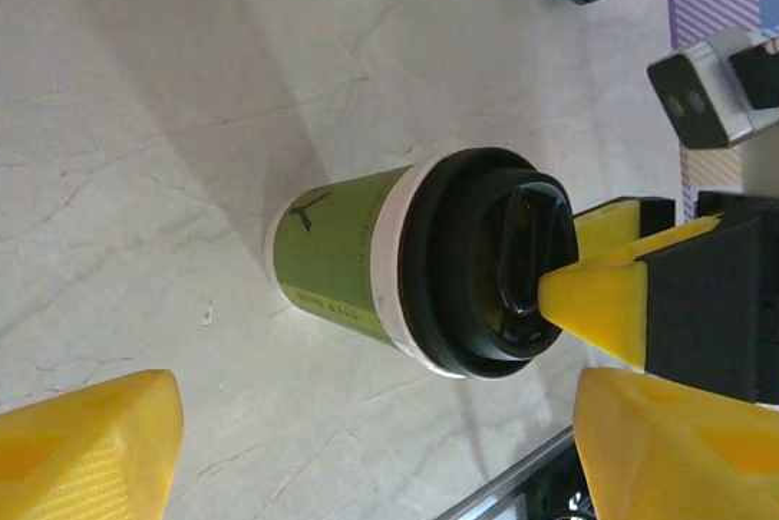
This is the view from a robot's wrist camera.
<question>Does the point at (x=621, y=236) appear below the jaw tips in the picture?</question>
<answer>No.</answer>
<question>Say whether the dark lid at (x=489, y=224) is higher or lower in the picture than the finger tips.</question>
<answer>In the picture, the dark lid at (x=489, y=224) appears higher than the finger tips.</answer>
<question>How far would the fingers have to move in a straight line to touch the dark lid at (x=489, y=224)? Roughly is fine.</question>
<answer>Distance is 11 cm.</answer>
